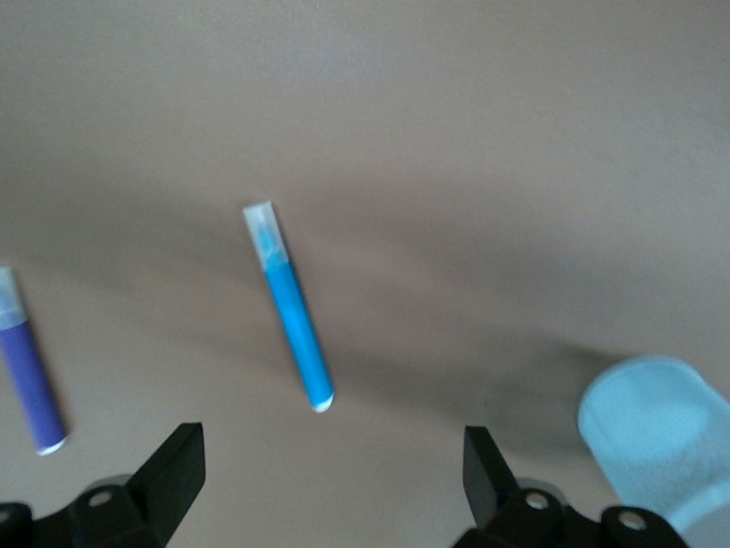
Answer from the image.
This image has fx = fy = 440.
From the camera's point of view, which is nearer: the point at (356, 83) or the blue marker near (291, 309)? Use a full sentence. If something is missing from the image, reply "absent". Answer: In the depth comparison of the point at (356, 83) and the blue marker near (291, 309), the closer one is the point at (356, 83).
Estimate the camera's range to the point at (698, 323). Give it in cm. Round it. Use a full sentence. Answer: Relative to the camera, the point at (698, 323) sits at a depth of 26 centimetres.
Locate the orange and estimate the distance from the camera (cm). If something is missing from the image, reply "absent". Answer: absent
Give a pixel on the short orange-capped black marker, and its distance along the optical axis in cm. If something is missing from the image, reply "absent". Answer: absent
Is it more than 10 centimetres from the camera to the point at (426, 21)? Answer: Yep
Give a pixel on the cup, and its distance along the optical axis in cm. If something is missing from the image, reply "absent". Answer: (656, 438), 29 centimetres
